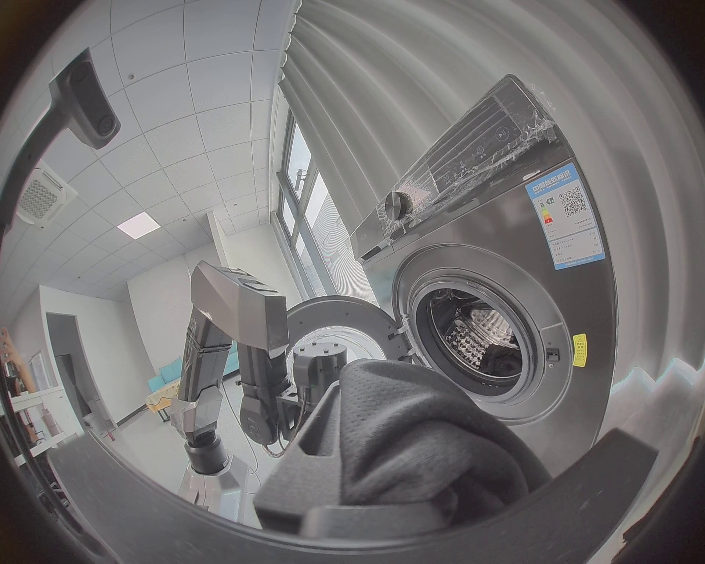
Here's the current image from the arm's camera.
<question>What is the depth value of the spot at pixel (x=220, y=188)?
(1) 4.51 meters
(2) 2.46 meters</question>
<answer>(2)</answer>
<question>Work out whether the spot at pixel (x=178, y=290) or the spot at pixel (x=278, y=388) is the more distant one.
(1) the spot at pixel (x=178, y=290)
(2) the spot at pixel (x=278, y=388)</question>
<answer>(1)</answer>
<question>the depth at the spot at pixel (x=228, y=185)?
(1) 2.51 meters
(2) 1.14 meters
(3) 5.52 meters</question>
<answer>(1)</answer>
<question>Range to the spot at pixel (x=311, y=144)?
(1) 1.31 meters
(2) 5.89 meters
(3) 12.49 meters
(4) 2.78 meters</question>
<answer>(1)</answer>
<question>Need depth of the spot at pixel (x=284, y=266) from the camera.
(1) 8.21 meters
(2) 3.89 meters</question>
<answer>(2)</answer>
<question>Say the depth of the spot at pixel (x=284, y=142).
(1) 1.41 meters
(2) 3.66 meters
(3) 2.27 meters</question>
<answer>(3)</answer>
<question>Let me check the distance from the spot at pixel (x=178, y=290) to the spot at pixel (x=284, y=266).
(1) 2.43 meters
(2) 4.91 meters</question>
<answer>(1)</answer>
